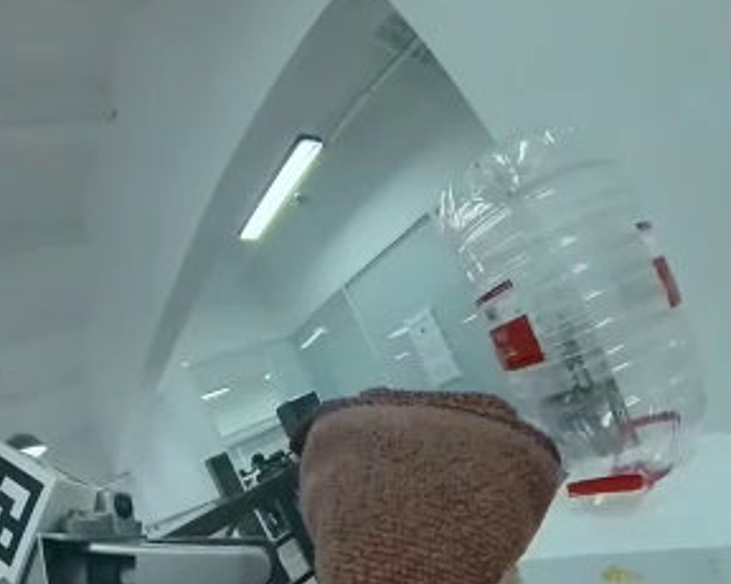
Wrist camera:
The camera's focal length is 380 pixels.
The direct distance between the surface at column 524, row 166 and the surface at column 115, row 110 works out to 9.4 ft.
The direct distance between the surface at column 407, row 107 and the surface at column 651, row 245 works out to 10.6 ft.
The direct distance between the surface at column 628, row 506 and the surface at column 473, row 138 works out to 9.8 ft.
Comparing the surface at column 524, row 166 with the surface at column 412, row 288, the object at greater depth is the surface at column 412, row 288.
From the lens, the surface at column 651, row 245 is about 1.2 ft away.
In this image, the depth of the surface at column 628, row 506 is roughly 1.1 ft.
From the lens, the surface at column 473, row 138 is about 9.6 ft away.
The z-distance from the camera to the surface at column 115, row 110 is 7.7 ft.
